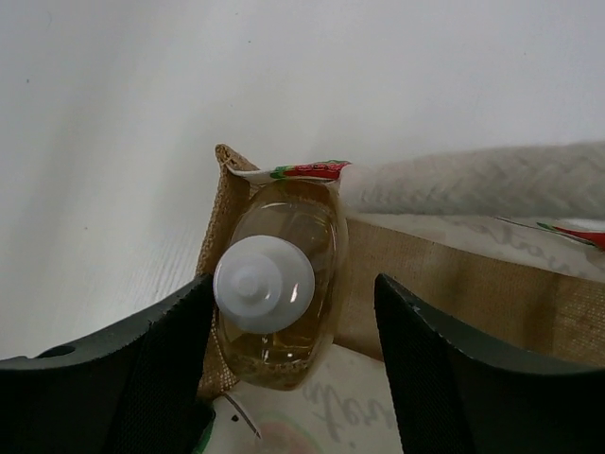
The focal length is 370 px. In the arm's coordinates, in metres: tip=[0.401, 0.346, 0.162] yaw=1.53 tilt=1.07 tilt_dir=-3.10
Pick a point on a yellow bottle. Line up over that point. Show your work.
Yellow bottle: pixel (278, 276)
Spot straight below the gripper: (293, 280)
Offset right in the image ≈ 0.002 m
Offset up in the image ≈ -0.001 m
Image right, in the arm's axes = (cos(yaw), sin(yaw)) = (cos(1.53), sin(1.53)) = (0.041, 0.999)
Image up, in the arm's axes = (-sin(yaw), cos(yaw)) = (-0.999, 0.041)
Move = offset right * image right + offset up * image up = 0.002 * (0.041, 0.999) + (-0.001) * (-0.999, 0.041) = (0.001, 0.002) m
New position = tip + move = (0.401, 0.346) + (0.001, 0.002) = (0.402, 0.348) m
Distance to move = sqrt(0.001^2 + 0.002^2) = 0.002 m
Lined up before the move (within 0.02 m)? 0.002 < 0.02, so yes
